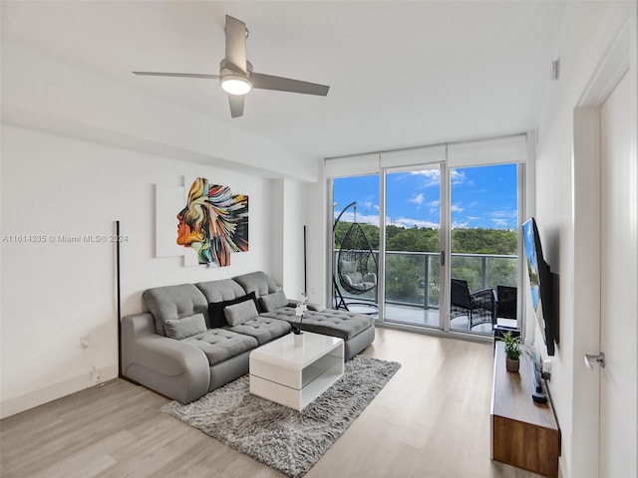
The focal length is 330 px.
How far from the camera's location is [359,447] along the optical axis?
2215mm

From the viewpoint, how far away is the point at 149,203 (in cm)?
357

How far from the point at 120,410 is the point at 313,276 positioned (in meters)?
3.42

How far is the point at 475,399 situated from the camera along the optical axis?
113 inches

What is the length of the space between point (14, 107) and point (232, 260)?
2.80m

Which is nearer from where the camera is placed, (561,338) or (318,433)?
(561,338)

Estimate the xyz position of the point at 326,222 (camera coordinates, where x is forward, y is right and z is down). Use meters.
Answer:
(5.62, 0.13, -0.28)

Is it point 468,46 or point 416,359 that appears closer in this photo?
point 468,46

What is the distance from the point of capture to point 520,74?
2598 millimetres

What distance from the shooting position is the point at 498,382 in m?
2.50

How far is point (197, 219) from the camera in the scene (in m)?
4.06

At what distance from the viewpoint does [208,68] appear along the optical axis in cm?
250

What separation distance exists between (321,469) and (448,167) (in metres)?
3.96

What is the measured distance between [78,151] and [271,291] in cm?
284

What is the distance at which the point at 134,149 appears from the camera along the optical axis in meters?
3.36

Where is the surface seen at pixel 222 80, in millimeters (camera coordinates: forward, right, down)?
(1913, -564, -933)

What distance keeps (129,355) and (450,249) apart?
13.5ft

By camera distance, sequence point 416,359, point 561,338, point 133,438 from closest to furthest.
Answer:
1. point 561,338
2. point 133,438
3. point 416,359

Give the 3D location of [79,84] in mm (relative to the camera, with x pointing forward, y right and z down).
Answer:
(2521, -1853, -1198)

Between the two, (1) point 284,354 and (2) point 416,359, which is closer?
(1) point 284,354

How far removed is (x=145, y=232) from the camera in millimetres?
3537

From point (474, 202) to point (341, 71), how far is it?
2.87m

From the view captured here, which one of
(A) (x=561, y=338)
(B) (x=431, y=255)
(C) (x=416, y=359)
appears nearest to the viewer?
(A) (x=561, y=338)
